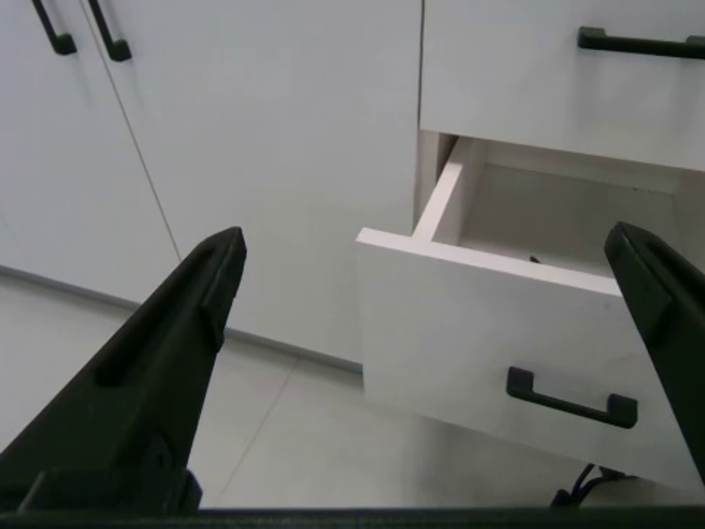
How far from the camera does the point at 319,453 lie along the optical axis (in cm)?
78.1

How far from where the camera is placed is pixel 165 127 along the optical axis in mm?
622

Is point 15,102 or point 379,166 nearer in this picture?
point 379,166

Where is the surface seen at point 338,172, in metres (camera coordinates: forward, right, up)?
(0.569, -0.015, 0.107)

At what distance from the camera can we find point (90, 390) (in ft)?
0.27

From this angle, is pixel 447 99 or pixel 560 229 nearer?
pixel 447 99

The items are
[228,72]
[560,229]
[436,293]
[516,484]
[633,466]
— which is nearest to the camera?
[436,293]

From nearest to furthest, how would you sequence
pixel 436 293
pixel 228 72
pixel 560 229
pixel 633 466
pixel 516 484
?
pixel 436 293
pixel 633 466
pixel 228 72
pixel 560 229
pixel 516 484

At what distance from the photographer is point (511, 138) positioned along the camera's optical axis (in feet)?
1.54

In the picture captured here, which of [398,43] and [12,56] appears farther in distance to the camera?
[12,56]

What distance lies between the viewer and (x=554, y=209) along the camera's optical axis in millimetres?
662

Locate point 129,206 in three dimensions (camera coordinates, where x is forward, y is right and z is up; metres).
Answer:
(0.742, -0.326, 0.085)

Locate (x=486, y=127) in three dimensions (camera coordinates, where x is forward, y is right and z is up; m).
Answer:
(0.472, 0.134, 0.137)

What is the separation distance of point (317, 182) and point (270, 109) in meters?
0.10

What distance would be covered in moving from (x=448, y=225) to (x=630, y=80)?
0.21m

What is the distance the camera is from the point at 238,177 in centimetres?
62.7

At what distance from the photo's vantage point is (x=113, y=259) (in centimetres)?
84.3

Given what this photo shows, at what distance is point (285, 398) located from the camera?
851 mm

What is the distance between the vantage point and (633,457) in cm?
41.0

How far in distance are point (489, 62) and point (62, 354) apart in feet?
3.01

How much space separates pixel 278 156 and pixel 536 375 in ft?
1.25

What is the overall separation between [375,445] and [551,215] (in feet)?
1.48

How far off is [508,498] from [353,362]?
0.33m
